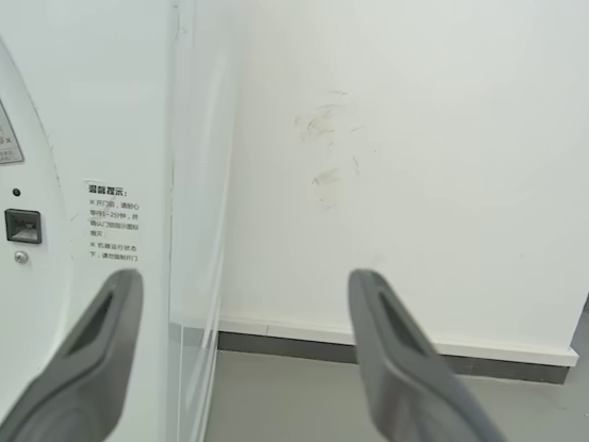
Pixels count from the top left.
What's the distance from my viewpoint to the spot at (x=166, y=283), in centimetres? 32.4
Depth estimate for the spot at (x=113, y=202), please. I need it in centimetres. 30.2
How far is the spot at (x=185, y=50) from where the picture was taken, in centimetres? 30.1
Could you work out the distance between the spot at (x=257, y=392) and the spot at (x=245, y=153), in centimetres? 43.0
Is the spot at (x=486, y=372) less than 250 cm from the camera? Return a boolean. True
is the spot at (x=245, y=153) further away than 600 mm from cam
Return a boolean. True
